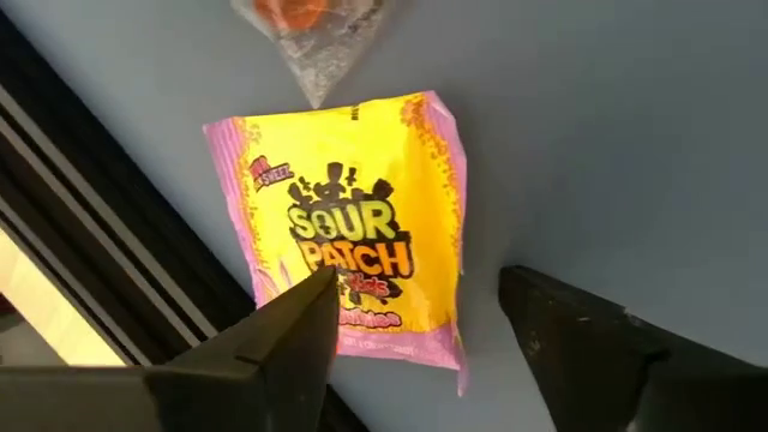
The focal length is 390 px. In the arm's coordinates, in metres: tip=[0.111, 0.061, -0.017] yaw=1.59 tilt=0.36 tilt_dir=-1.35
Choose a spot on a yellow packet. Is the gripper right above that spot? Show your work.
Yellow packet: at (342, 178)
Going straight down, the gripper lands at: (425, 284)
Gap right in the picture ≈ -0.019 m
Gap up in the picture ≈ 0.032 m
Picture right, in the arm's axes = (cos(yaw), sin(yaw)) = (cos(1.59), sin(1.59)) = (-0.019, 1.000)
Picture up, in the arm's axes = (-sin(yaw), cos(yaw)) = (-1.000, -0.019)
Move = gap right * picture right + gap up * picture up = -0.019 * (-0.019, 1.000) + 0.032 * (-1.000, -0.019) = (-0.032, -0.020) m
New position = tip + move = (0.111, 0.061) + (-0.032, -0.020) = (0.079, 0.041) m
Distance to move = sqrt((-0.032)^2 + (-0.020)^2) = 0.038 m
Lined up (within 0.02 m)? 0.038 >= 0.02, so no
